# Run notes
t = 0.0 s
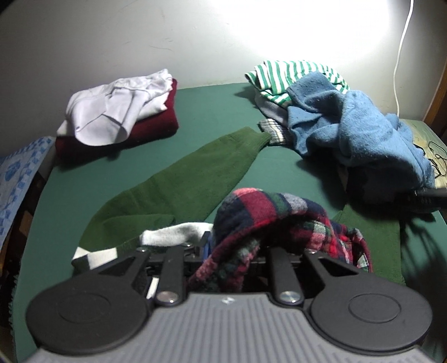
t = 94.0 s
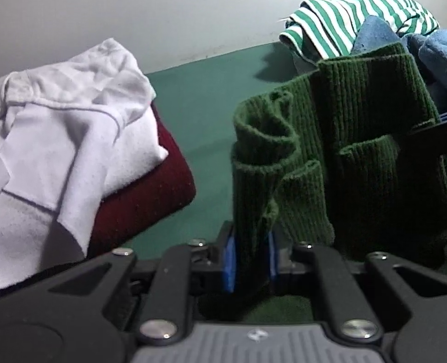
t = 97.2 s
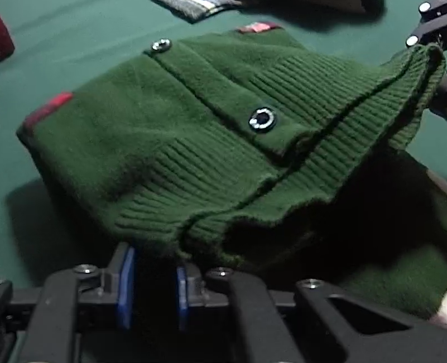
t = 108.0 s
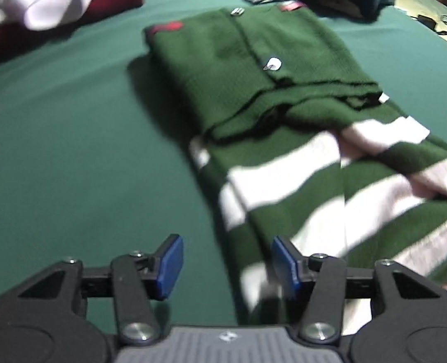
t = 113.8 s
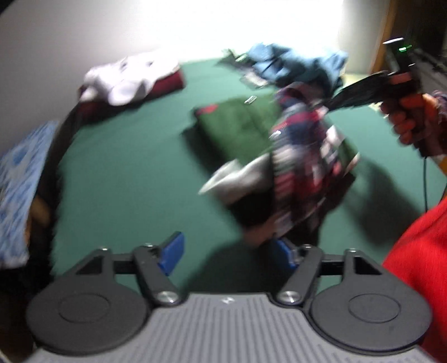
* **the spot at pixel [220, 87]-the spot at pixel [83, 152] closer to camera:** the spot at pixel [83, 152]
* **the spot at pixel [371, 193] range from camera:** 0.288 m
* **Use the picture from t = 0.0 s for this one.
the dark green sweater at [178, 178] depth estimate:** 0.305 m
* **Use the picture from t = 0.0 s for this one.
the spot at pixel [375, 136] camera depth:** 0.232 m
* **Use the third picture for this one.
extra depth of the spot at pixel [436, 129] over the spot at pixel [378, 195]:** 0.077 m
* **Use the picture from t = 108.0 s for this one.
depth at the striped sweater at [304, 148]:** 0.225 m
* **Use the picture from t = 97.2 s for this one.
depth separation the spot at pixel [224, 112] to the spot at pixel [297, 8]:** 0.222 m
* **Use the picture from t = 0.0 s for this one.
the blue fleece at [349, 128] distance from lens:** 0.253 m
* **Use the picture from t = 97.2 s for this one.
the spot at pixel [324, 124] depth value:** 0.168 m
